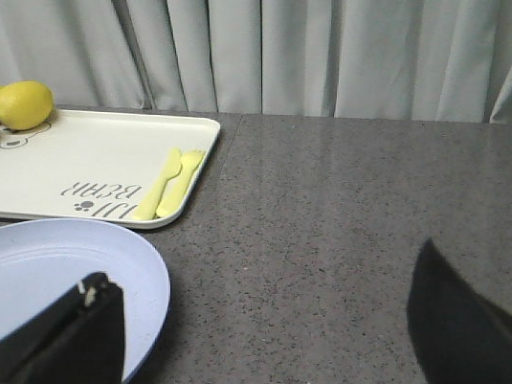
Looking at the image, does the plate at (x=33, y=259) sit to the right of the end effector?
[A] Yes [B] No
[B] No
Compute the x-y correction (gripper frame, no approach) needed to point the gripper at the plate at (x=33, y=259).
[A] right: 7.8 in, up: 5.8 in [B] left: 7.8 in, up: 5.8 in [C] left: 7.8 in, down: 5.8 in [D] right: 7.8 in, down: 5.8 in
[C] left: 7.8 in, down: 5.8 in
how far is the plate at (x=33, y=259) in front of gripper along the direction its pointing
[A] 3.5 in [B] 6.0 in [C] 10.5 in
[C] 10.5 in
